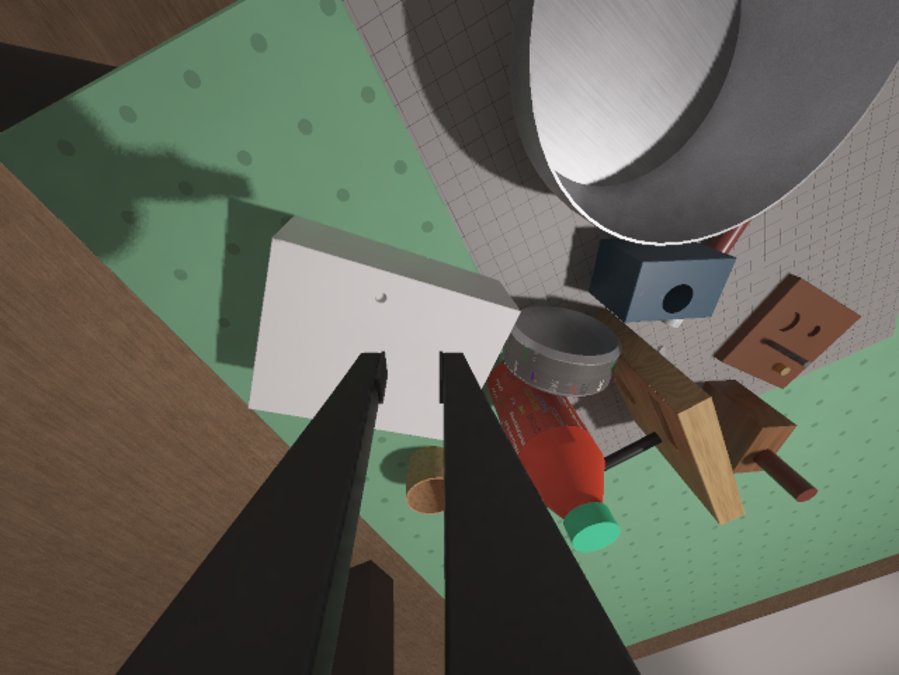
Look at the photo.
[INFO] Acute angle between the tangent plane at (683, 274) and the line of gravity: 90°
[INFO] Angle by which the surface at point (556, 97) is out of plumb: 90°
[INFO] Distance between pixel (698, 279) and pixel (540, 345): 122 millimeters
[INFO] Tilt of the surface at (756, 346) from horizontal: 0°
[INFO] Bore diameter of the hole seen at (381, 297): 7 millimeters
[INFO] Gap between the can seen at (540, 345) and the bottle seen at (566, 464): 17 millimeters
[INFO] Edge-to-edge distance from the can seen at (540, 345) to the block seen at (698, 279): 12 millimeters
